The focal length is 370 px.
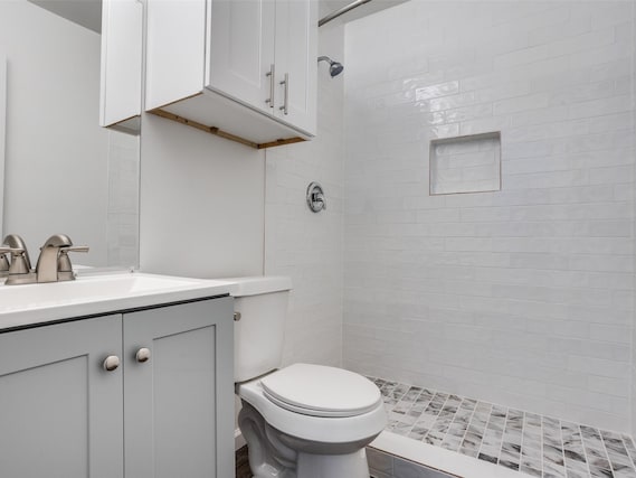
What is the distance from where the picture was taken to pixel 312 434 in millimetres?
1175

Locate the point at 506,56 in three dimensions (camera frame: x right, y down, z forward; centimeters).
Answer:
(110, -106, 215)

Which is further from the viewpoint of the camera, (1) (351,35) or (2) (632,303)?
(1) (351,35)

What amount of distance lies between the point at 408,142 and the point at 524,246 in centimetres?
95

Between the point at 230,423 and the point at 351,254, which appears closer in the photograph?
the point at 230,423

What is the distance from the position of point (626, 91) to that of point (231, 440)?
94.1 inches

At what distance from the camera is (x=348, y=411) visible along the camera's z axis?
119 cm

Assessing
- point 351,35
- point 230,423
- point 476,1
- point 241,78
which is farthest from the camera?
point 351,35

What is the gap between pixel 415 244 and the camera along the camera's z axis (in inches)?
95.5

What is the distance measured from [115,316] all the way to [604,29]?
2.55 metres

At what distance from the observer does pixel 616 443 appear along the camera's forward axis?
70.3 inches

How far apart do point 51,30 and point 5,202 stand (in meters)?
0.58

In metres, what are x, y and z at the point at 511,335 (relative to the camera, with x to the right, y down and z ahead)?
(1.12, 0.55, 2.14)

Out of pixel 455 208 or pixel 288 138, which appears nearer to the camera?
pixel 288 138

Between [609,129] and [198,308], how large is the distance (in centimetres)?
217

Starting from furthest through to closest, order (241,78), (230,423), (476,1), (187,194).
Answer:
(476,1) > (187,194) > (241,78) > (230,423)

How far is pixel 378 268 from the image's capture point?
2543mm

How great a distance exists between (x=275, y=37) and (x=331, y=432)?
1.45 meters

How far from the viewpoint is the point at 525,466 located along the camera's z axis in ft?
5.17

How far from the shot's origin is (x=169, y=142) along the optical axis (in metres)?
1.46

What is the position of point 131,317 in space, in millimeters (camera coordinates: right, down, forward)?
(-430, 180, 841)

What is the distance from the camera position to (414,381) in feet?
7.88

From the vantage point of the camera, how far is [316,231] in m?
2.37
